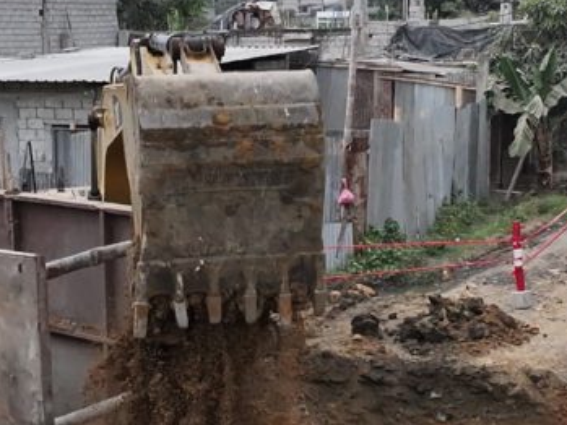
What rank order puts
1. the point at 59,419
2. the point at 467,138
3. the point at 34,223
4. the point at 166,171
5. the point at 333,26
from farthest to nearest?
1. the point at 333,26
2. the point at 467,138
3. the point at 34,223
4. the point at 59,419
5. the point at 166,171

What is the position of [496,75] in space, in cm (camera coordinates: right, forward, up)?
(426, 2411, 274)

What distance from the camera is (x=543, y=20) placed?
24321 millimetres

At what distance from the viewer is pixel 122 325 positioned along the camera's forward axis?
7.47 meters

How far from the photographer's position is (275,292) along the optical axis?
18.9ft

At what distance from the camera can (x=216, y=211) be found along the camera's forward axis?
559 cm

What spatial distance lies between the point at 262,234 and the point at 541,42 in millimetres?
20113

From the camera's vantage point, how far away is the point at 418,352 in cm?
1150

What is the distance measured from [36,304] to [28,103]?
1089cm

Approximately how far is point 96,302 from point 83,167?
893 cm

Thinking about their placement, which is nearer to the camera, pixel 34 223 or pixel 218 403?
pixel 218 403

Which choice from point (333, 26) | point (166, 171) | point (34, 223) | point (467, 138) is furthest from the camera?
point (333, 26)

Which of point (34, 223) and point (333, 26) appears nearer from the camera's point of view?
point (34, 223)

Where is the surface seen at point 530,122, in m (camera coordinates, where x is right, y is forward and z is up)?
(4.66, 22.69, 1.69)

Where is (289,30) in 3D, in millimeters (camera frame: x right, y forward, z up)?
(126, 27853, 4276)

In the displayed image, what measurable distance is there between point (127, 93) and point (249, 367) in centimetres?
159

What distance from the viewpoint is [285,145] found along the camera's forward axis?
5635 mm

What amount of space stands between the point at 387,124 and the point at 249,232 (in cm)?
1102

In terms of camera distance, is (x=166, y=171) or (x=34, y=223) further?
(x=34, y=223)

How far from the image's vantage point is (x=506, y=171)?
24094 millimetres

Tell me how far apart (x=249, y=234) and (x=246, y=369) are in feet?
3.02

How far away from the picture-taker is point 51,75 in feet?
53.0

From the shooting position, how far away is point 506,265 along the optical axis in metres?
15.5
